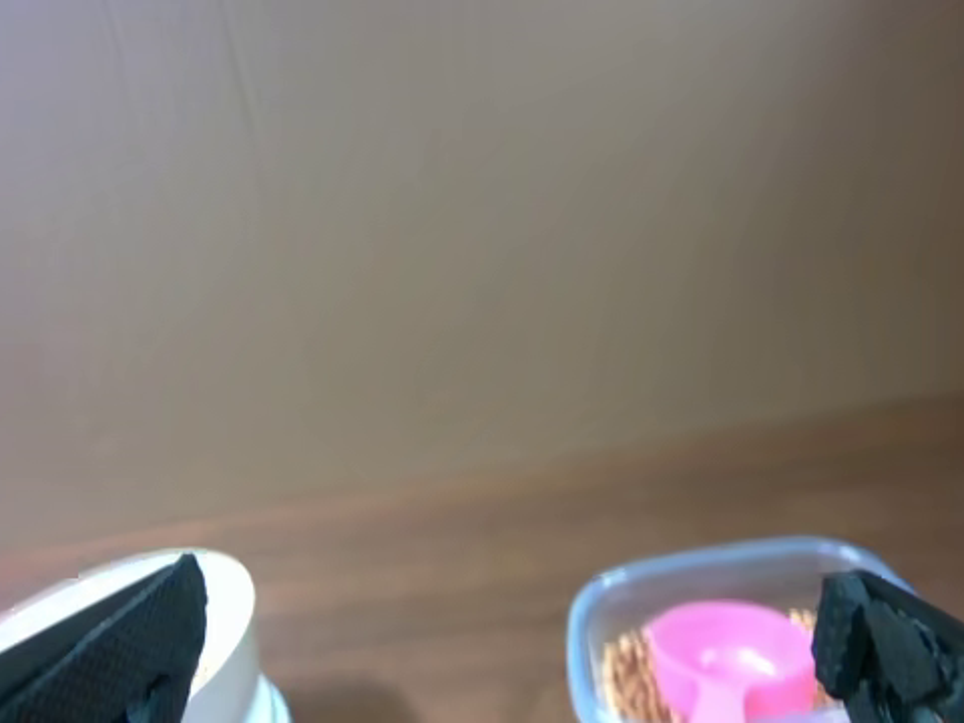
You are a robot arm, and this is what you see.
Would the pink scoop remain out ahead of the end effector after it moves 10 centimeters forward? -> yes
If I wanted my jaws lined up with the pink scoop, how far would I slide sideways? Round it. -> Just about 10 centimeters right.
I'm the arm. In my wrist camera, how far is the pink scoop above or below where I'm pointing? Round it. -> Jog 19 centimeters down.
